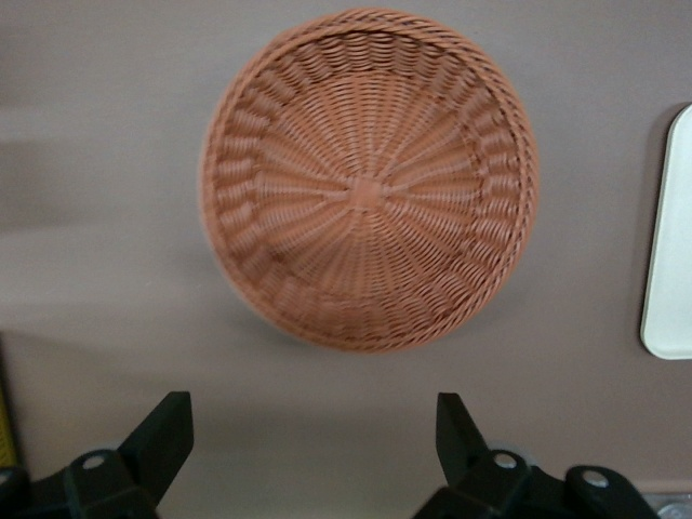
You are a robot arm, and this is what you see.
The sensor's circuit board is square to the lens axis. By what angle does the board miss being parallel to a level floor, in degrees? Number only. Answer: 13
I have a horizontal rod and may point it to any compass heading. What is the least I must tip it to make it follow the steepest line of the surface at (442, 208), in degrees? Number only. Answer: 2
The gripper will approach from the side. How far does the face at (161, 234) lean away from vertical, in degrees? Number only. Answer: 90
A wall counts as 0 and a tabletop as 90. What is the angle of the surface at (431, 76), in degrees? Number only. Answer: 31
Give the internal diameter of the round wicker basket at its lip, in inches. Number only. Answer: 10.7
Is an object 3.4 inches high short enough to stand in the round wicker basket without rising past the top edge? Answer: nope
